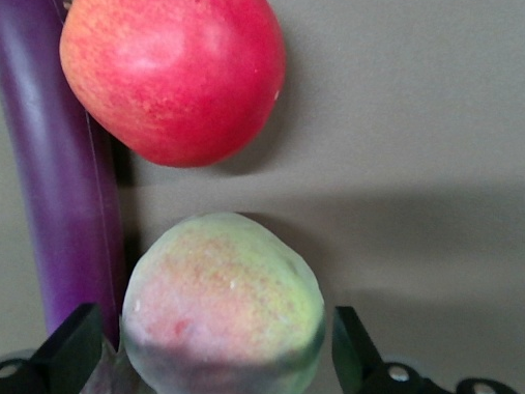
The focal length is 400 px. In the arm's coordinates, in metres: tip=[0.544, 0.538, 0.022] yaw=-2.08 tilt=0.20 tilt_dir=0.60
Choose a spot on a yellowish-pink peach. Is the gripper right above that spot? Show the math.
Yellowish-pink peach: at (224, 307)
Spot straight below the gripper: (220, 314)
Error right in the image ≈ 0.011 m
Error up in the image ≈ 0.018 m
Image right, in the arm's axes = (cos(yaw), sin(yaw)) = (cos(-2.08), sin(-2.08)) = (-0.487, -0.873)
Image up, in the arm's axes = (-sin(yaw), cos(yaw)) = (0.873, -0.487)
Move = error right × image right + error up × image up = 0.011 × (-0.487, -0.873) + 0.018 × (0.873, -0.487) = (0.010, -0.018) m
New position = tip + move = (0.544, 0.538) + (0.010, -0.018) = (0.554, 0.520) m
Length of the move = √(0.010² + (-0.018)²) = 0.021 m
Lined up (within 0.02 m)? 0.021 ≥ 0.02, so no
